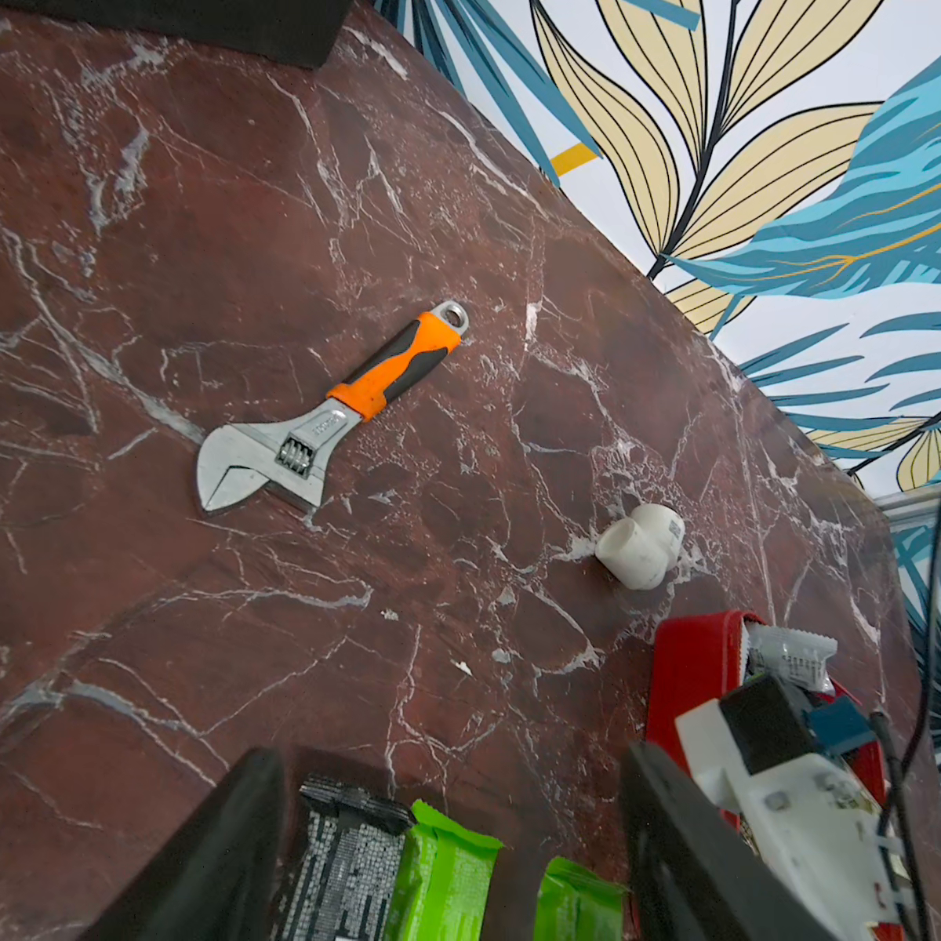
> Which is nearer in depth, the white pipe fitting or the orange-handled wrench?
orange-handled wrench
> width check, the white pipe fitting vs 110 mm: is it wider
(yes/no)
no
